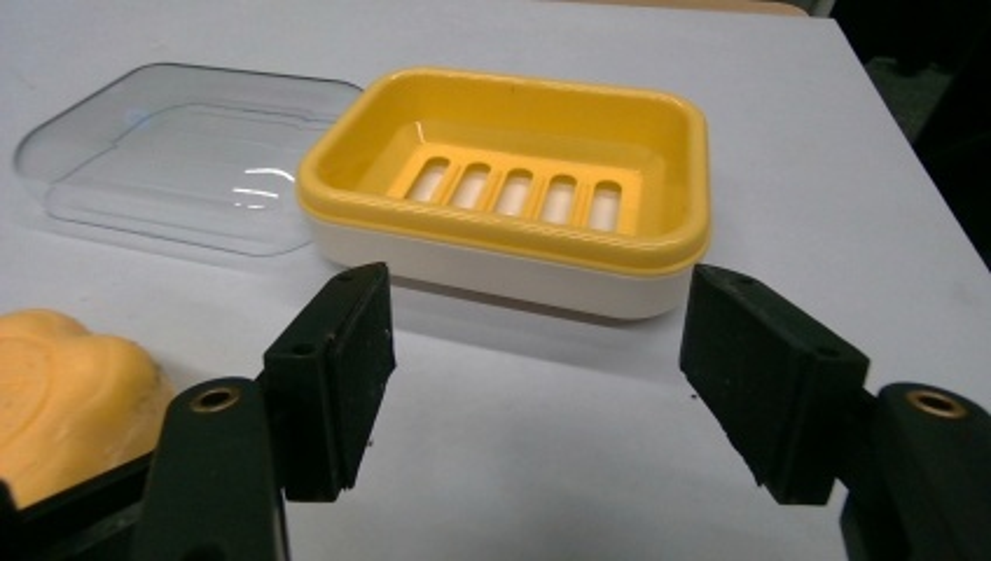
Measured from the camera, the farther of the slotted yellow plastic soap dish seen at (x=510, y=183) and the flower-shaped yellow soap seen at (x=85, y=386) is the slotted yellow plastic soap dish.
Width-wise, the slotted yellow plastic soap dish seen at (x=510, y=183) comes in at 12.6 centimeters.
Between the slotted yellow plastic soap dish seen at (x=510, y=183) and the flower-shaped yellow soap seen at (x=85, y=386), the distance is 14.7 centimeters.
